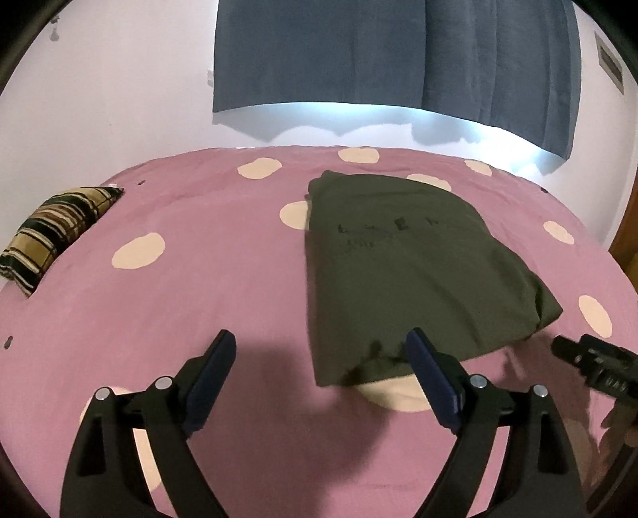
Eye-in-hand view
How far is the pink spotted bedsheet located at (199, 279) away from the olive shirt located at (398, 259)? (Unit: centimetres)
roughly 22.0 cm
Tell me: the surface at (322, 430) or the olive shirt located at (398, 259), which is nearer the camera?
the surface at (322, 430)
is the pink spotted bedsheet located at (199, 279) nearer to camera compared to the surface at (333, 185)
yes
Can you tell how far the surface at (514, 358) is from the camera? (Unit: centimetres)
roughly 17.2 cm
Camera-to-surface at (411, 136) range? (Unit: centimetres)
roughly 76.2 cm
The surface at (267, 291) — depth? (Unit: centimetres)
roughly 24.6 cm
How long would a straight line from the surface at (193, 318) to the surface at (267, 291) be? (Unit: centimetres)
roughly 8.3 cm
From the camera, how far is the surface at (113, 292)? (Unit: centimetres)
roughly 22.9 cm
